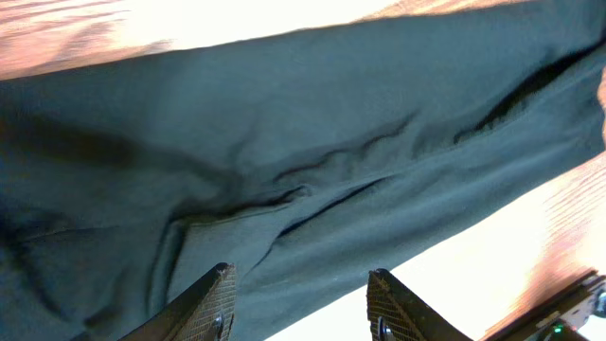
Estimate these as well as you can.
What's the forward offset of the black garment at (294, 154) from the fingertips along the tool axis? A rough figure will do. Tell me briefly.
Approx. 5in.

